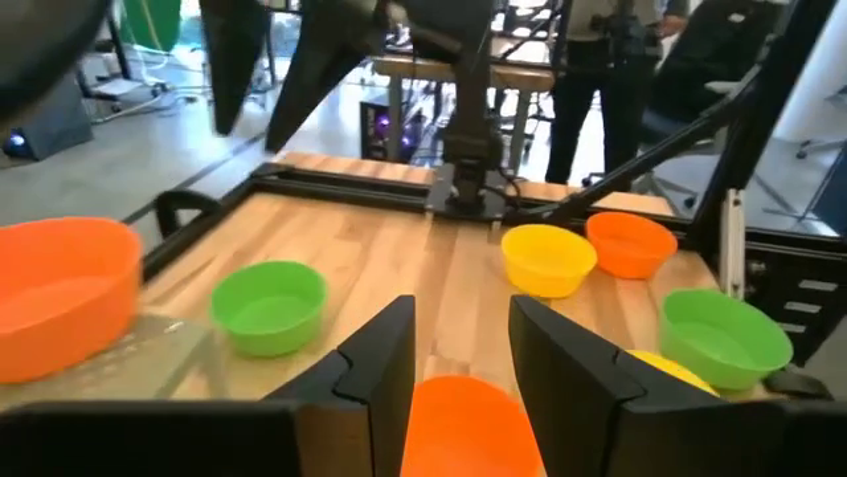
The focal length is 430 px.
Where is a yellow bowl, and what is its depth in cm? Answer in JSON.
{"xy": [551, 257], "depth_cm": 60.7}
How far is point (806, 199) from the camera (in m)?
2.981
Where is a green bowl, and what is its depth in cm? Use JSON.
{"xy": [269, 298], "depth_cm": 51.0}
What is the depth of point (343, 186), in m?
0.773
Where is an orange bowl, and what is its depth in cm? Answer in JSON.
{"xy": [69, 257], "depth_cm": 28.4}
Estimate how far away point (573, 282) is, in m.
0.530
